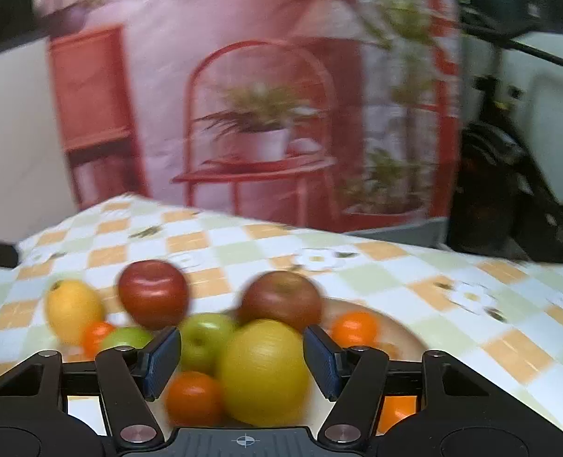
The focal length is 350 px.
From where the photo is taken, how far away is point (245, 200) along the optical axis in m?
0.969

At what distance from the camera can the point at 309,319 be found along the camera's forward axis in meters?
0.226

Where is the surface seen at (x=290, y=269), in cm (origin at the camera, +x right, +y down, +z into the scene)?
(1.0, 4.5, 38.0)

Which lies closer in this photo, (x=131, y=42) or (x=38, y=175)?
(x=131, y=42)

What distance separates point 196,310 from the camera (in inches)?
12.19

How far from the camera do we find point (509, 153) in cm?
96.7

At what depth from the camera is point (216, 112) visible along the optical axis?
85.0 centimetres

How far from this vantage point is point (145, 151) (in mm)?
824

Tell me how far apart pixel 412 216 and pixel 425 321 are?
0.957 metres

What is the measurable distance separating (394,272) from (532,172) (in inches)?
35.97

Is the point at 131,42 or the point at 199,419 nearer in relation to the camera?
the point at 199,419

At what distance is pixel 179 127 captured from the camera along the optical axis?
2.739 ft

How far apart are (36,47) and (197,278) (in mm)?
1097

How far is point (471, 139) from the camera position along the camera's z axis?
111.5cm

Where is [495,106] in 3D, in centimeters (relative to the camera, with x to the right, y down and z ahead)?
(75.9, -43.2, 99.3)

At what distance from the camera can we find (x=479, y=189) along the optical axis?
3.710ft

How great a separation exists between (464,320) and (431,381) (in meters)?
0.252

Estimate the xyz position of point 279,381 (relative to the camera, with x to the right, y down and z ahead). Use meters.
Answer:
(0.000, 0.080, 0.169)

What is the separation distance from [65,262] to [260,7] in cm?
76.5

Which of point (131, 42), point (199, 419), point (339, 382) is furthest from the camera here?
point (131, 42)

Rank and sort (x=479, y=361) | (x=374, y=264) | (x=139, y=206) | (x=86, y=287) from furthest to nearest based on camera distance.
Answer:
(x=139, y=206)
(x=374, y=264)
(x=86, y=287)
(x=479, y=361)

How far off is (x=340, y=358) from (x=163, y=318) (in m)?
0.198

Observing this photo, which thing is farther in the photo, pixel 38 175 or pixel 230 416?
pixel 38 175
